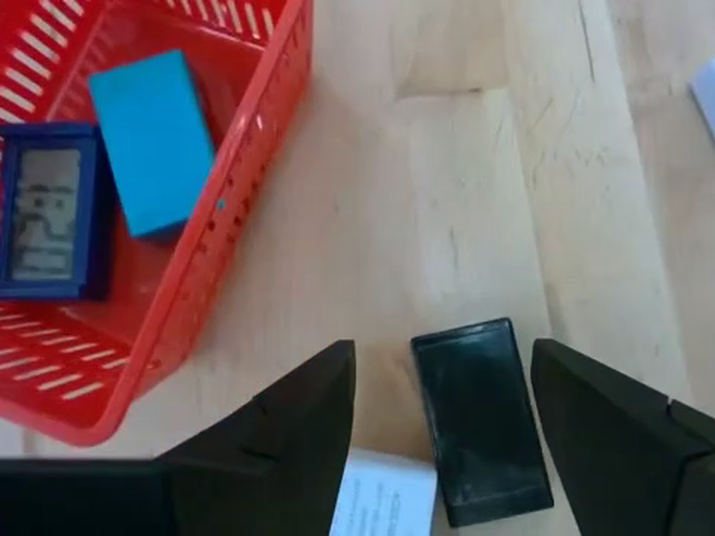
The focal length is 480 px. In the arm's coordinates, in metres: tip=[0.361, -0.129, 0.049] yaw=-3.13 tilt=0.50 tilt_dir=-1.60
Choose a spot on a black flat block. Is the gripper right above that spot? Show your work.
Black flat block: at (481, 425)
Where the gripper would land: (433, 353)
Gap right in the picture: about 0.015 m
Gap up in the picture: about -0.022 m
Picture right, in the arm's axes = (cos(yaw), sin(yaw)) = (cos(-3.13), sin(-3.13)) = (-1.000, -0.012)
Picture up, in the arm's axes = (-sin(yaw), cos(yaw)) = (0.012, -1.000)
Move = gap right * picture right + gap up * picture up = 0.015 * (-1.000, -0.012) + (-0.022) * (0.012, -1.000) = (-0.015, 0.022) m
Goal = tip + move = (0.361, -0.129) + (-0.015, 0.022) = (0.346, -0.107) m
Length of the move = sqrt((-0.015)^2 + 0.022^2) = 0.027 m
Lined up (within 0.02 m)? 0.027 >= 0.02, so no
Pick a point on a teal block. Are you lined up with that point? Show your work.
Teal block: at (154, 142)
Where the gripper would land: (433, 353)
Gap right in the picture: about -0.093 m
Gap up in the picture: about 0.071 m
Picture right, in the arm's axes = (cos(yaw), sin(yaw)) = (cos(-3.13), sin(-3.13)) = (-1.000, -0.012)
Picture up, in the arm's axes = (-sin(yaw), cos(yaw)) = (0.012, -1.000)
Move = gap right * picture right + gap up * picture up = -0.093 * (-1.000, -0.012) + 0.071 * (0.012, -1.000) = (0.094, -0.070) m
Goal = tip + move = (0.361, -0.129) + (0.094, -0.070) = (0.455, -0.199) m
Length of the move = sqrt(0.094^2 + (-0.070)^2) = 0.117 m
Lined up (within 0.02 m)? 0.117 >= 0.02, so no
